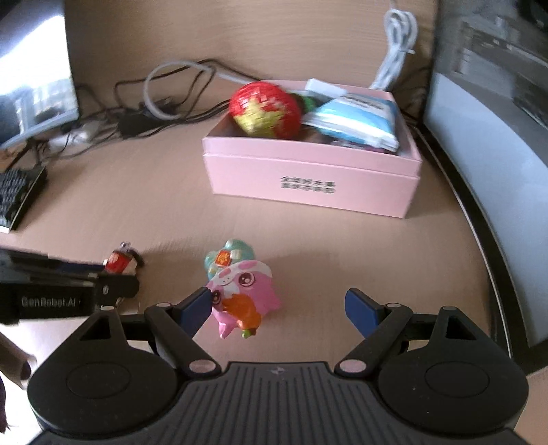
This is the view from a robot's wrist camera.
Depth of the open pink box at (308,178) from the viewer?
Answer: Close to 22.8 centimeters.
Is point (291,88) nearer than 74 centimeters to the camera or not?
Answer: yes
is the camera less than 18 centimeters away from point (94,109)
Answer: no
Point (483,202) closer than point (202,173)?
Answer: yes
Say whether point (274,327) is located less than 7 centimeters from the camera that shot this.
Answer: no
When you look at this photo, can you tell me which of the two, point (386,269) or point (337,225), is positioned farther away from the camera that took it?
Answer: Point (337,225) lies farther out.
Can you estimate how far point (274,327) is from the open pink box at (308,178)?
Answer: It comes to 13.1 centimeters.
